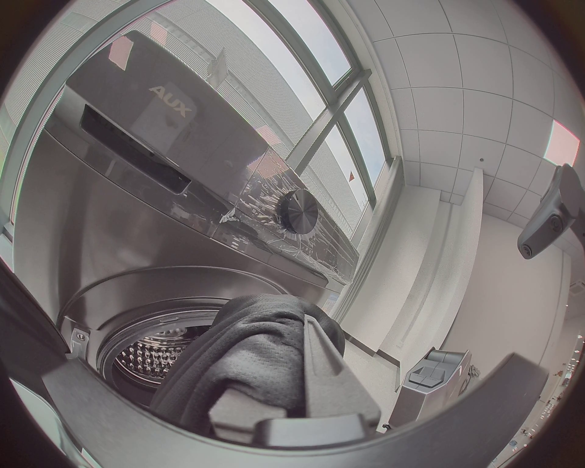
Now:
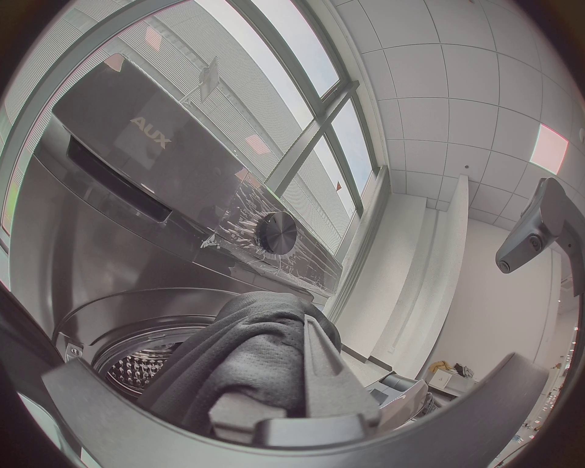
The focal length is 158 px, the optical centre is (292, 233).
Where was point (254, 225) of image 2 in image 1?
[275, 201]
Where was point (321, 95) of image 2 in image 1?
[333, 83]
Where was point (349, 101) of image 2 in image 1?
[362, 89]
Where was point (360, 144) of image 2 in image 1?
[373, 134]
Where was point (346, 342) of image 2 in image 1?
[356, 334]
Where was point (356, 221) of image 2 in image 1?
[369, 213]
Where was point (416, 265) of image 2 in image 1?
[428, 259]
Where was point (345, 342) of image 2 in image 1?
[355, 335]
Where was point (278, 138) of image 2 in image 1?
[289, 129]
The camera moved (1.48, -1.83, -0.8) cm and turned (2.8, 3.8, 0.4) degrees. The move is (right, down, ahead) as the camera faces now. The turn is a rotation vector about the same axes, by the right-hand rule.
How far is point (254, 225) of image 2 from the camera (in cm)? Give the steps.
Same point in image 1: (275, 201)
Lens distortion: small
With the camera's turn undone = (275, 201) rotated by (-2.8, -3.8, -0.4) degrees = (264, 209)
Disparity in y = 209 - 225 = -16 px
Pixels from centre = 209 - 233 = -24 px
Depth = (focal length × move down - pixels from centre × move ahead) / disparity = (158 × (-1.83) - (-24) × (-0.8)) / (-16) = (-289.14 - 19.2) / (-16) = -308.34 / (-16) = 19.3 cm
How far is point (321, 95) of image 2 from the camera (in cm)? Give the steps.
Same point in image 1: (333, 83)
Lens distortion: too large to triangulate
Depth ≈ 116.8 cm
